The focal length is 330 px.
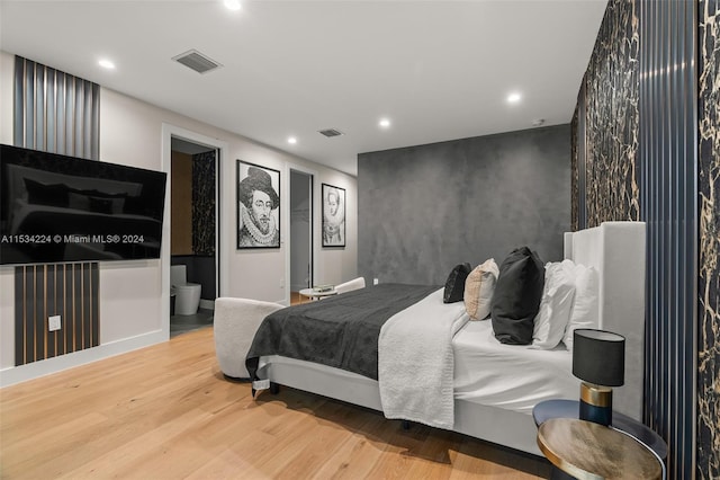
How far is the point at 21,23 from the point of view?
2.38 meters

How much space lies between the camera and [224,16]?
7.54ft

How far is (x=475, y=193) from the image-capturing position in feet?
16.1

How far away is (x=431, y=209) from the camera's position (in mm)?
5227

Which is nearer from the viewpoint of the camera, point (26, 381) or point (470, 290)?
point (470, 290)

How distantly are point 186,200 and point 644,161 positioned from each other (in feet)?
19.5

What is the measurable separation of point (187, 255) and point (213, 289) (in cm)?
75

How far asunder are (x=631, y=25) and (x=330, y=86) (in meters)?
2.43

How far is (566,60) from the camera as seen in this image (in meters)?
2.85

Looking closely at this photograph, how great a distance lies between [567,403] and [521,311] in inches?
19.5

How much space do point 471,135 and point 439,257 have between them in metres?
1.90

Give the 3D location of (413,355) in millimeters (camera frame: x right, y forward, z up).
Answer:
(315, 1924, -680)

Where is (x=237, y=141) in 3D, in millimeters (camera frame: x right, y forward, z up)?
(-1835, 4902, 1480)

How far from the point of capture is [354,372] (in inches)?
82.4

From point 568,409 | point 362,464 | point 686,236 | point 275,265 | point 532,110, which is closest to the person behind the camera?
point 686,236

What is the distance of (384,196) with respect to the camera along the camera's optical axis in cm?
565

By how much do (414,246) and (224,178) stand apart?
308 cm

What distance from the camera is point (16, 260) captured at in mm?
2693

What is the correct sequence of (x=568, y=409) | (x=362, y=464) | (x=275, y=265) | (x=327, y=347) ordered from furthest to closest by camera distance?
(x=275, y=265)
(x=327, y=347)
(x=362, y=464)
(x=568, y=409)

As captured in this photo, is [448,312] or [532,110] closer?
[448,312]

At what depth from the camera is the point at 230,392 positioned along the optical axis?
260cm

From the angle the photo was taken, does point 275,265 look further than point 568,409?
Yes

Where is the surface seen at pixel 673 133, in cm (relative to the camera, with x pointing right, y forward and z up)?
(111, 115, 38)
